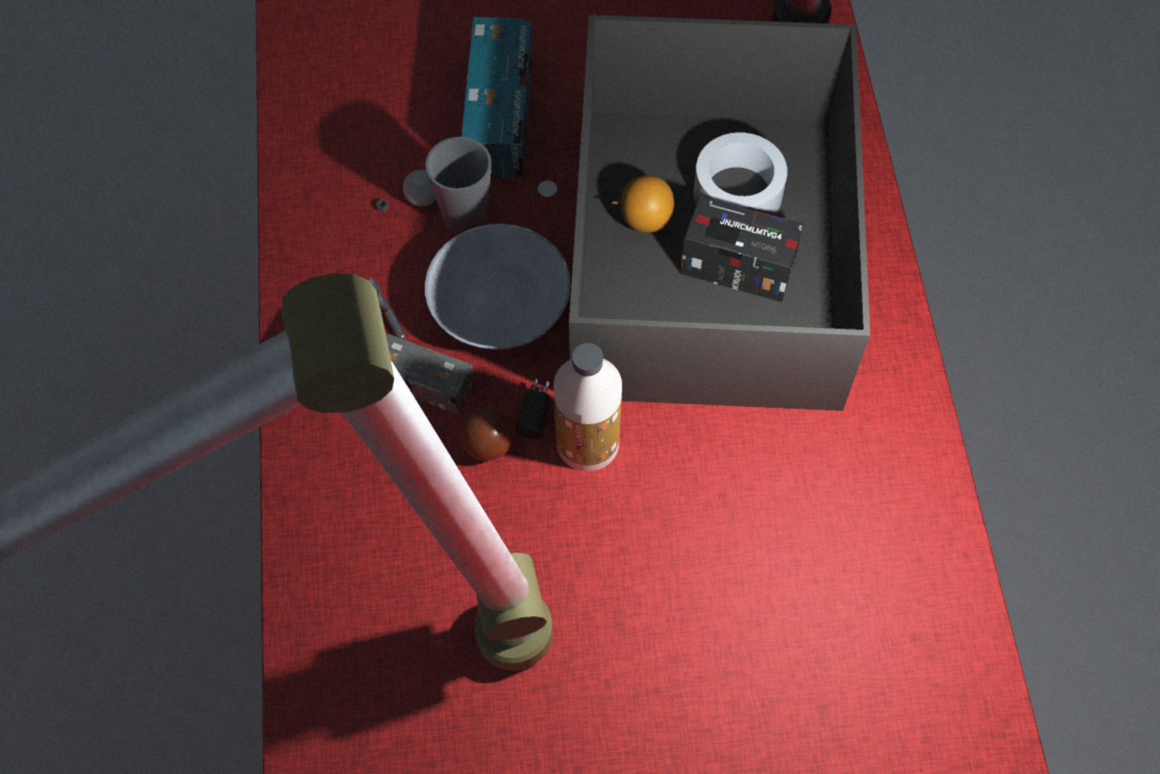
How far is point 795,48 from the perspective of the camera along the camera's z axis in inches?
64.41

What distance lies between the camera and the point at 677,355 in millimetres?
1481

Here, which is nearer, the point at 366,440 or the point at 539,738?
the point at 366,440

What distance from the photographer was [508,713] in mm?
1423

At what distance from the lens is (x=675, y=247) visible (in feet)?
5.474

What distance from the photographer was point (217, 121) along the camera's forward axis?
9.223ft

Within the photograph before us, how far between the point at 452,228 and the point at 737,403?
394mm

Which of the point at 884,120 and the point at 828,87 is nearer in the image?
the point at 828,87

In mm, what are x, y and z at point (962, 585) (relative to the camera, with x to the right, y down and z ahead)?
(397, 205, 1482)

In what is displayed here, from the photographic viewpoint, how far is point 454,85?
5.850 feet

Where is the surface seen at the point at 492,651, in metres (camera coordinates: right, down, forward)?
(-0.087, 0.262, 1.416)

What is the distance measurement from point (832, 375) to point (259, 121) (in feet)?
2.540

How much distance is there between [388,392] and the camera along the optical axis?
0.877 metres

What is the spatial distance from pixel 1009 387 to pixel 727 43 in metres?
1.146

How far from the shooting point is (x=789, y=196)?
5.580 feet

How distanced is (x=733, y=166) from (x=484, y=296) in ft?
1.133

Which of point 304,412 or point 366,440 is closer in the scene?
point 366,440

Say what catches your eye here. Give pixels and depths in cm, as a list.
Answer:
- ball [419,188]: 166.6 cm
- cup [459,172]: 165.9 cm
